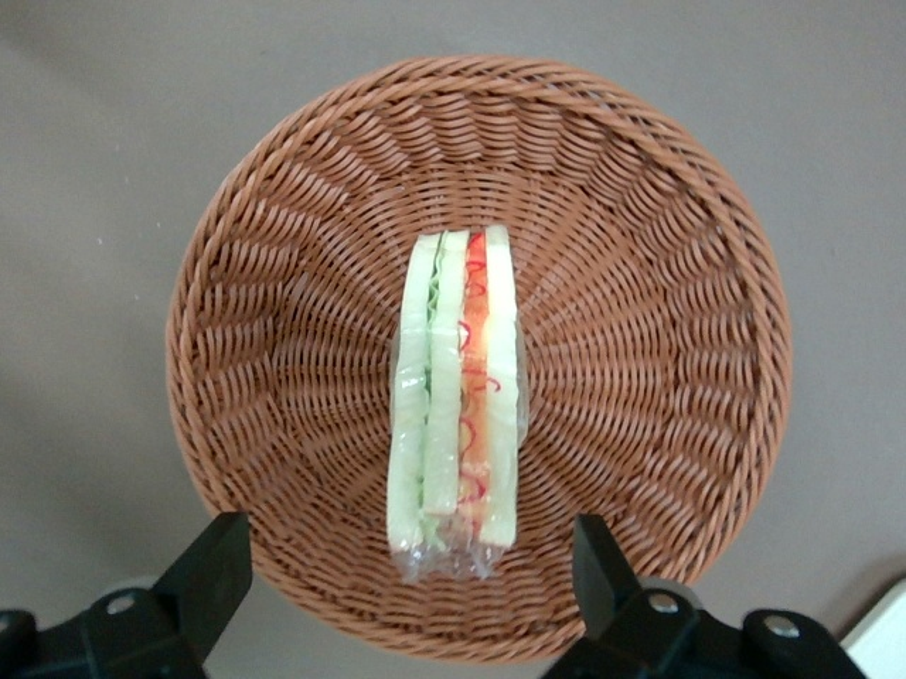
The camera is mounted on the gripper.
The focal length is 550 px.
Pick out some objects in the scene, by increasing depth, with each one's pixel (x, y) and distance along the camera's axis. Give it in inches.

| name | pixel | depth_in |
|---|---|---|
| wrapped sandwich | [459, 384] | 8.3 |
| brown wicker basket | [654, 314] | 11.4 |

